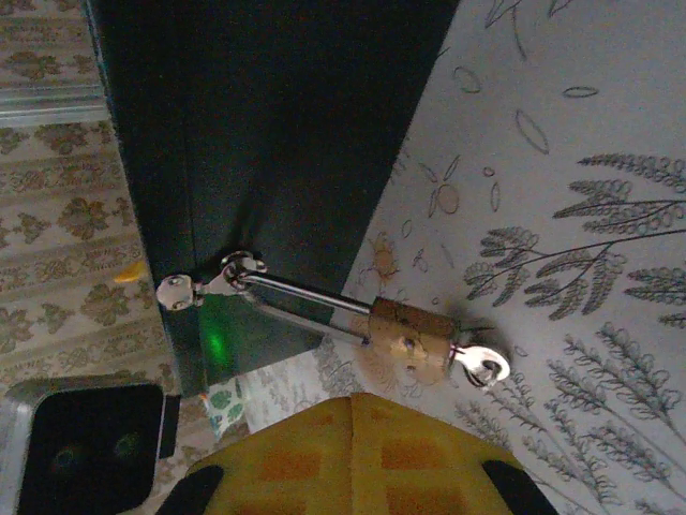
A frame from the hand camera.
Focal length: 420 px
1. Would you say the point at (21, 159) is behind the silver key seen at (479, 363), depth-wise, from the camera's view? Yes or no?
Yes
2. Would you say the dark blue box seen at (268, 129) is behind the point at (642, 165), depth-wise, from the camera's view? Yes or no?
Yes
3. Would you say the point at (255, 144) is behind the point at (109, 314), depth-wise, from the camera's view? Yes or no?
No
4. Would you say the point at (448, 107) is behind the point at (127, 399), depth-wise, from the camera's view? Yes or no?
No
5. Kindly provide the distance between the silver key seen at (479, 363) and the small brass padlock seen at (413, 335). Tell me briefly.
The distance is about 2.3 cm.
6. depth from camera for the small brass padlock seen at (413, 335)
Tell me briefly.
The camera is 12.4 cm from the small brass padlock seen at (413, 335).
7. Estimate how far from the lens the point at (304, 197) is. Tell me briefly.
Roughly 13.9 cm.
